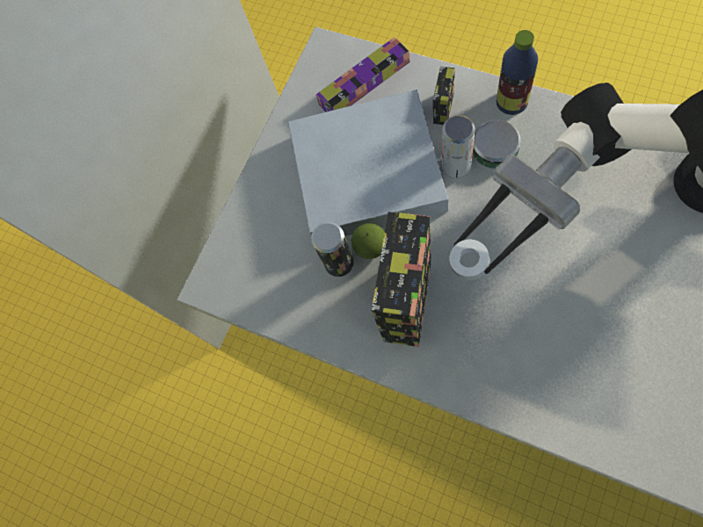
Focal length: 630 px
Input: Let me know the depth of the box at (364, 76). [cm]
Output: 121.0
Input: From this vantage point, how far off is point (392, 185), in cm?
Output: 111.1
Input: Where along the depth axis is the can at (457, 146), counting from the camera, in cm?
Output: 104.5
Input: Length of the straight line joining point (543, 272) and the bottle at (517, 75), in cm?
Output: 33.8
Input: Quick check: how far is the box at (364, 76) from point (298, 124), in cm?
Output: 16.1
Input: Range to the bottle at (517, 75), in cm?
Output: 107.1
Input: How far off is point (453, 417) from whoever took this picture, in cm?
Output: 174.2
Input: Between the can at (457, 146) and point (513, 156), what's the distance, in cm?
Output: 9.7
